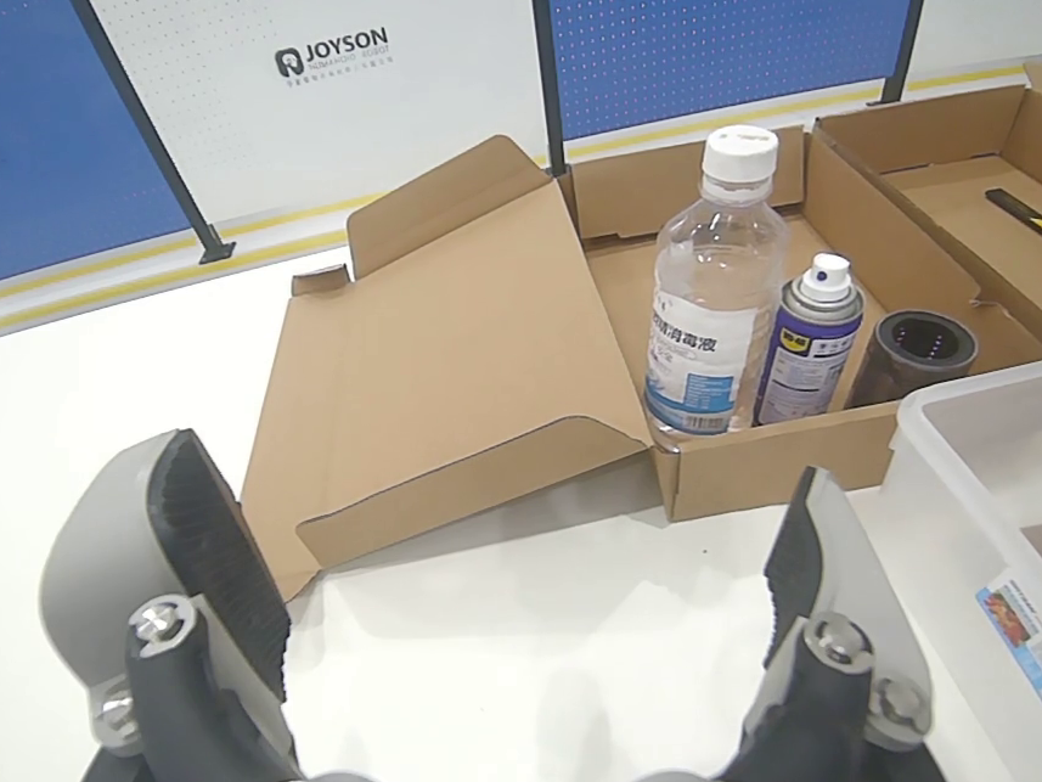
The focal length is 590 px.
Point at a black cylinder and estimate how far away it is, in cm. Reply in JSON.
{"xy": [913, 348], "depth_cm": 31.7}
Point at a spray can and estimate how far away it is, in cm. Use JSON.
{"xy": [822, 304], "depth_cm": 29.4}
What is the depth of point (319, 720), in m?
0.293
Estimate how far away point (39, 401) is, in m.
0.511
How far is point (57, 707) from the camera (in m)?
0.318
